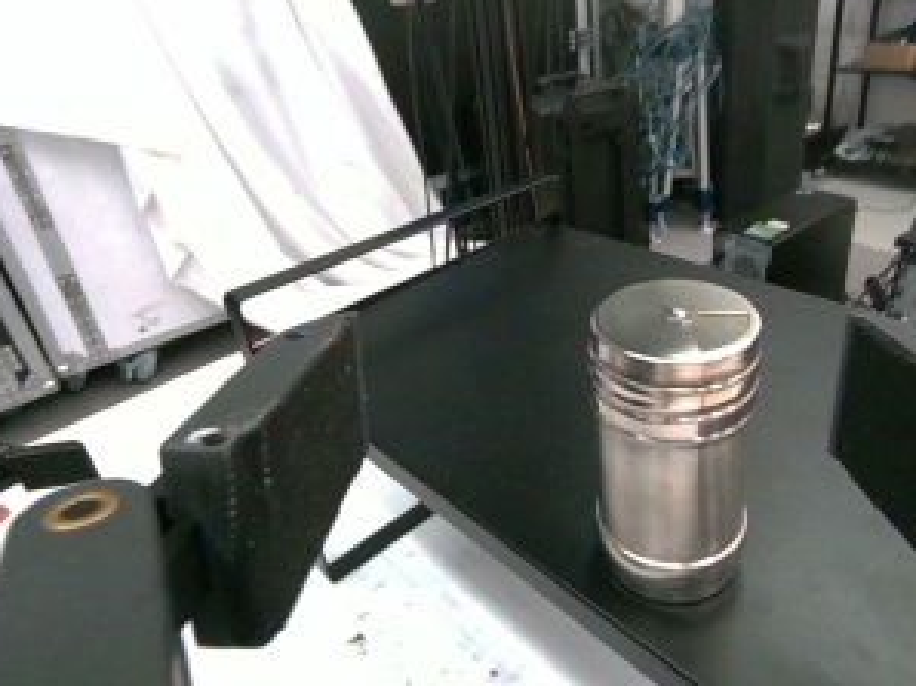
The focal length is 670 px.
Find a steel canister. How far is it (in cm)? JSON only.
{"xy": [674, 327], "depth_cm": 15.5}
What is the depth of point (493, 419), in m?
0.261
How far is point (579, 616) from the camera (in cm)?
19.0
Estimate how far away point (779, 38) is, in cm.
214.8
